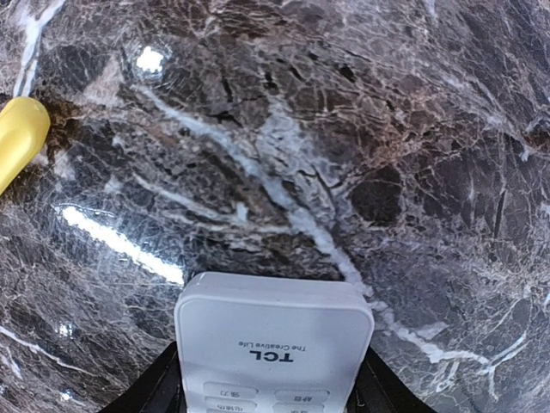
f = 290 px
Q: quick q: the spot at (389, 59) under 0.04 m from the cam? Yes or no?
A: no
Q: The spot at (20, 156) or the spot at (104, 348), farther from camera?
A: spot at (104, 348)
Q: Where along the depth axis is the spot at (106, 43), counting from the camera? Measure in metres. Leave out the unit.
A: 0.068
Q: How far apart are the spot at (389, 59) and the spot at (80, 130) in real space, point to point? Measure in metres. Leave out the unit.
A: 0.092
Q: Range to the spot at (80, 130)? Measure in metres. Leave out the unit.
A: 0.075
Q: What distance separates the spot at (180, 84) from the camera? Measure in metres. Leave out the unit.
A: 0.072
